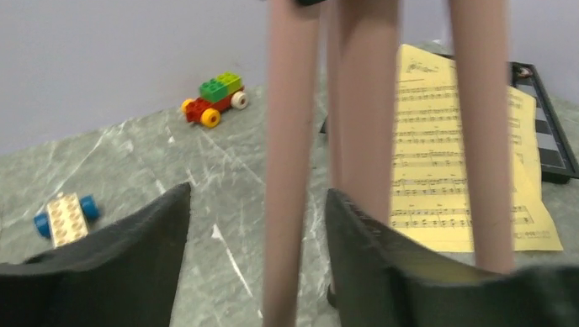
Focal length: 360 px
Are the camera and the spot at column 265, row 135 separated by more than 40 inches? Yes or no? No
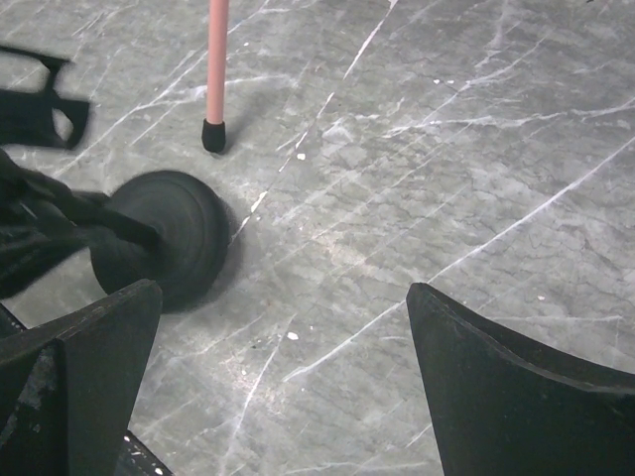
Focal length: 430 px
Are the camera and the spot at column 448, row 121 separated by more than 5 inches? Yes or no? Yes
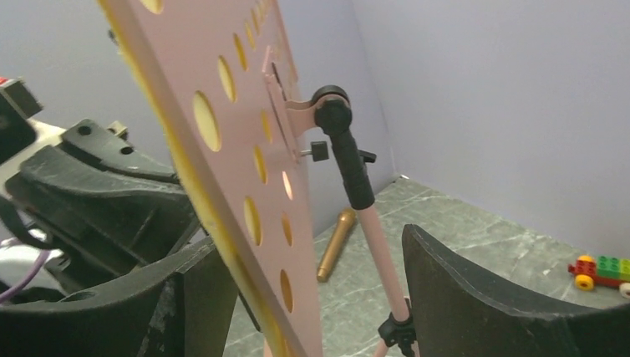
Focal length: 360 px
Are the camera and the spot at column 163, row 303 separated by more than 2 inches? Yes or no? Yes
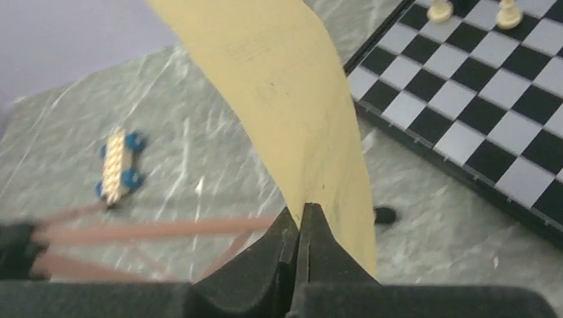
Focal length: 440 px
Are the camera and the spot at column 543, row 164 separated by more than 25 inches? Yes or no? No
